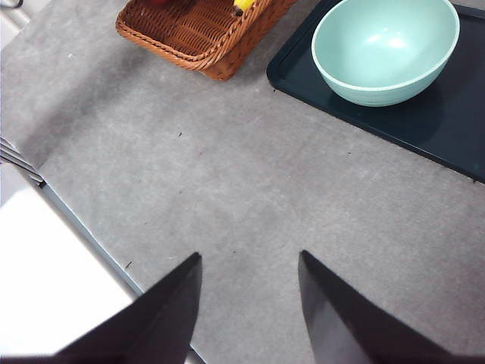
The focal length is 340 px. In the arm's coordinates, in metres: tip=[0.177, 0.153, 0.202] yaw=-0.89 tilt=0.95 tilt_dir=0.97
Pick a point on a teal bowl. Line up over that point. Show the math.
Teal bowl: at (380, 51)
Spot straight below the gripper: (331, 325)
Offset right in the image ≈ 0.081 m
Offset up in the image ≈ 0.256 m
Image right, in the arm's axes = (cos(yaw), sin(yaw)) = (cos(-0.89), sin(-0.89)) = (0.629, -0.777)
Image up, in the arm's axes = (-sin(yaw), cos(yaw)) = (0.777, 0.629)
Move = offset right × image right + offset up × image up = 0.081 × (0.629, -0.777) + 0.256 × (0.777, 0.629) = (0.250, 0.098) m
New position = tip + move = (0.177, 0.153) + (0.250, 0.098) = (0.427, 0.251) m
Length of the move = √(0.250² + 0.098²) = 0.269 m
Lined up before moving (within 0.02 m)? 0.269 ≥ 0.02, so no
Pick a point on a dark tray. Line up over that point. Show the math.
Dark tray: at (438, 124)
Spot straight below the gripper: (331, 325)
Offset right in the image ≈ 0.113 m
Offset up in the image ≈ 0.160 m
Image right, in the arm's axes = (cos(yaw), sin(yaw)) = (cos(-0.89), sin(-0.89)) = (0.629, -0.777)
Image up, in the arm's axes = (-sin(yaw), cos(yaw)) = (0.777, 0.629)
Move = offset right × image right + offset up × image up = 0.113 × (0.629, -0.777) + 0.160 × (0.777, 0.629) = (0.195, 0.013) m
New position = tip + move = (0.177, 0.153) + (0.195, 0.013) = (0.372, 0.166) m
Length of the move = √(0.195² + 0.013²) = 0.195 m
Lined up before moving (within 0.02 m)? 0.195 ≥ 0.02, so no
